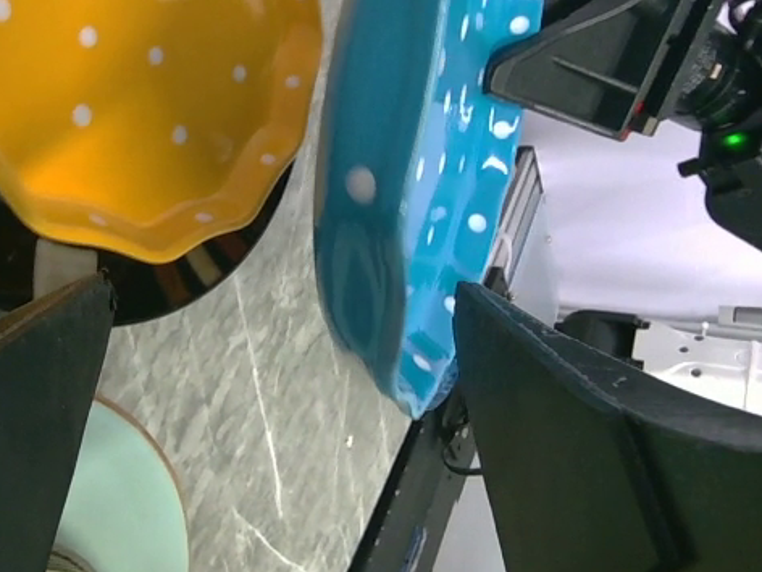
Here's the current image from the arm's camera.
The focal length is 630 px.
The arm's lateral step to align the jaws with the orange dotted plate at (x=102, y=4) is 6.6 centimeters left.
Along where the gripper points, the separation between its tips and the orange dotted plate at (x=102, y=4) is 11.4 centimeters.
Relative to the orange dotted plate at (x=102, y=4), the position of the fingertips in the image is lower.
